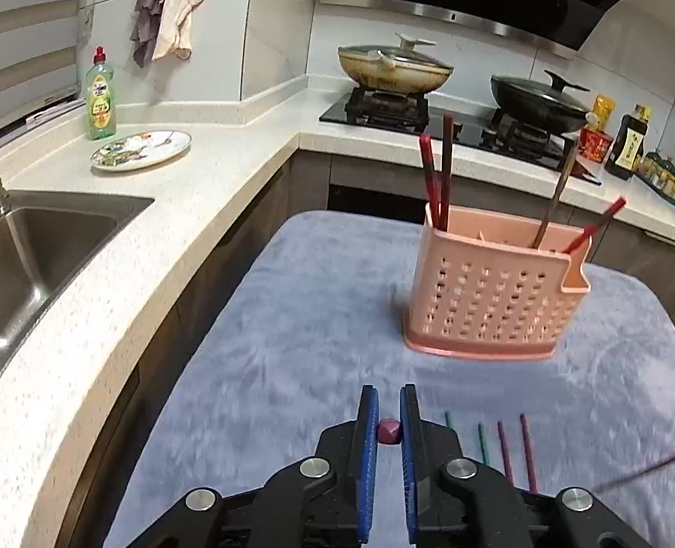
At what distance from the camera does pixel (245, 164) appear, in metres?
0.590 m
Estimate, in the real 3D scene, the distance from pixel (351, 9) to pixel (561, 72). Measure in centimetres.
77.5 cm
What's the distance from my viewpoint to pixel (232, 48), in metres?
0.685 m
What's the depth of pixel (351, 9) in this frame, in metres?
1.051 m
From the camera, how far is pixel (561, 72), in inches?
40.4 in
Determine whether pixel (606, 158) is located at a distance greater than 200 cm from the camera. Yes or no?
No
